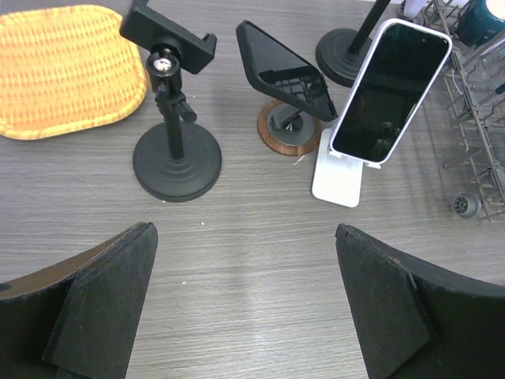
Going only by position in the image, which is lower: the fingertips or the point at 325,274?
the point at 325,274
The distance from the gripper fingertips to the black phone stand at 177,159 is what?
~258 millimetres
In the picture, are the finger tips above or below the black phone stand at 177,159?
below
